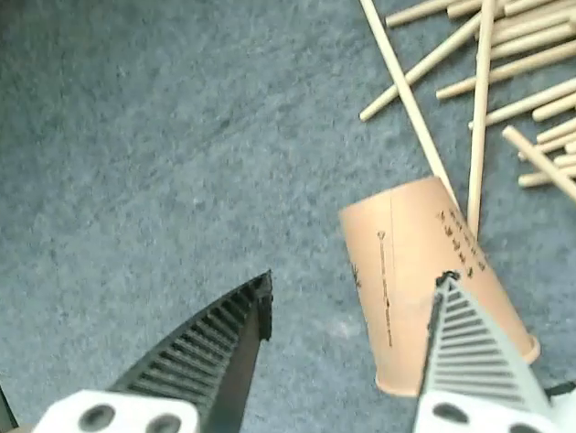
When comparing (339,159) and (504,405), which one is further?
(339,159)

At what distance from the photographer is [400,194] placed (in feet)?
0.566

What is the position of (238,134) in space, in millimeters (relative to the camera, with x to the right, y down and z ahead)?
(-32, -54, 269)

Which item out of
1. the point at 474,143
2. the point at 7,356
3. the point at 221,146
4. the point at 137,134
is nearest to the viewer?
the point at 474,143

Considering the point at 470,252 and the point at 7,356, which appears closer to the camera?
the point at 470,252

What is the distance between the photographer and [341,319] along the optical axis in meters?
0.259

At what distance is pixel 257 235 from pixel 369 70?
123 millimetres

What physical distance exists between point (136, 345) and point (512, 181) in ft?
0.972

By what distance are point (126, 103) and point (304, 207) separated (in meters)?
0.157

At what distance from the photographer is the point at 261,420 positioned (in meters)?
0.298

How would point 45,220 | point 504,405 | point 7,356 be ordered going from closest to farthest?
1. point 504,405
2. point 45,220
3. point 7,356

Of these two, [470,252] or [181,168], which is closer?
[470,252]

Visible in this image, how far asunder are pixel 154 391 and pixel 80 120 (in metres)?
0.299

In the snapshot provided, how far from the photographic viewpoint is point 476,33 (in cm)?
20.3

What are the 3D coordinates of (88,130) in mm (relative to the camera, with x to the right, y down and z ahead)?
(-156, -67, 324)

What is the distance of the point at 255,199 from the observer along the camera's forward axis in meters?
0.271

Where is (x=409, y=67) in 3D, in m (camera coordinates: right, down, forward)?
(0.064, -0.079, 0.220)

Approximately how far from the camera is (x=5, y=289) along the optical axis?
403 millimetres

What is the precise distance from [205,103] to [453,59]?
15.3 cm

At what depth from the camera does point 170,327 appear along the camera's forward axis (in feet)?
1.048

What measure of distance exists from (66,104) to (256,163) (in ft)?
0.580

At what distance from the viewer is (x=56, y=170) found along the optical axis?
0.347 meters

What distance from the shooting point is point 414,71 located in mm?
215
